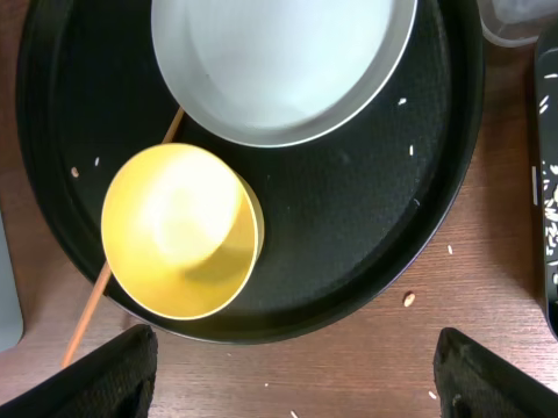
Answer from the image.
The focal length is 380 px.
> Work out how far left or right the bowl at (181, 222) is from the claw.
4 inches left
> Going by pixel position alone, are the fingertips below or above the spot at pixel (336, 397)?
above
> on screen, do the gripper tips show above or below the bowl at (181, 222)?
below
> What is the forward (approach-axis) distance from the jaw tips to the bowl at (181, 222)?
8 inches
